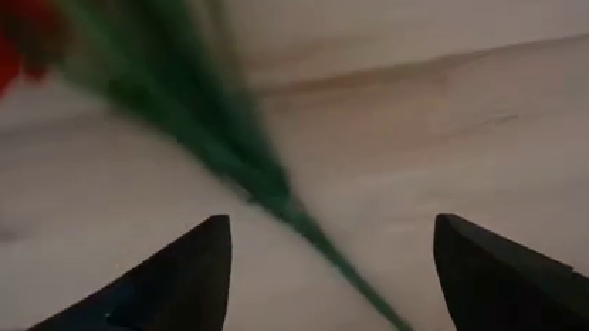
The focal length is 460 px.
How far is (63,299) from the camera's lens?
0.204 meters

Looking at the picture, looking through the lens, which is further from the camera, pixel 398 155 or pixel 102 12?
pixel 398 155

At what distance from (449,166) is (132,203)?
141 millimetres

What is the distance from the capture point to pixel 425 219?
218mm

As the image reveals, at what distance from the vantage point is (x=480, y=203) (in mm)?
221

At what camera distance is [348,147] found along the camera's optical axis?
199mm

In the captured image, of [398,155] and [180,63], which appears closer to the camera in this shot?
[180,63]

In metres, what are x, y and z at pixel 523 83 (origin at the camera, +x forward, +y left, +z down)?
(0.201, -0.101, -0.036)

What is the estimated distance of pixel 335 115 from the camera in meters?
0.193

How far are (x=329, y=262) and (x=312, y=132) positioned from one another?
0.214 feet

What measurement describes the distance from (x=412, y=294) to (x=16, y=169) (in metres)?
0.189

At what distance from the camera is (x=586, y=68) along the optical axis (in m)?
0.203

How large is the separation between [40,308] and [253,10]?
159mm

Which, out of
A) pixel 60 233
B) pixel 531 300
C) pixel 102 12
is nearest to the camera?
pixel 531 300

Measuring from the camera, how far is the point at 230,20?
0.565ft

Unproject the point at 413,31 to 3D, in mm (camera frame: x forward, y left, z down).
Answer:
(185, -48, -54)

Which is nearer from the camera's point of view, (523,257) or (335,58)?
(523,257)

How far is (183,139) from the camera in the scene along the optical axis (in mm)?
186

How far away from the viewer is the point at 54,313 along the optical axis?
20.6 cm

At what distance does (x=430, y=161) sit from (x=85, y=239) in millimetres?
155

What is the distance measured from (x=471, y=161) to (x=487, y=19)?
63mm

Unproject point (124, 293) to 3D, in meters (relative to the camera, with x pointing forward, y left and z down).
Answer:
(0.066, 0.024, 0.018)

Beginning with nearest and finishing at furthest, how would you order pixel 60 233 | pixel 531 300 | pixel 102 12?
pixel 531 300, pixel 102 12, pixel 60 233
